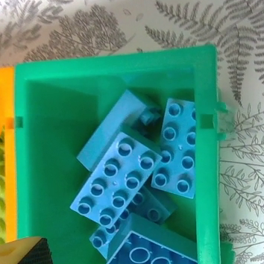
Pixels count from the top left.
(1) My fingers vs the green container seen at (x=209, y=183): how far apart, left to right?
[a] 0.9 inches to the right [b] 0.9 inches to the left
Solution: [a] 0.9 inches to the right
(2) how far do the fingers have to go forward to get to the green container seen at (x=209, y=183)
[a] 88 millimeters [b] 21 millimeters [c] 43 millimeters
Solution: [c] 43 millimeters
